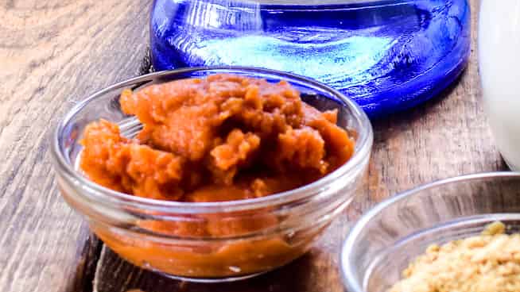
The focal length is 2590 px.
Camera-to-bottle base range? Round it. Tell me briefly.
Roughly 0.69 m from the viewpoint.
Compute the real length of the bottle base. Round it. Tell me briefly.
Around 0.09 m long.
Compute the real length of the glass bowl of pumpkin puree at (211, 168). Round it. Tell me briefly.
That's around 0.07 m.
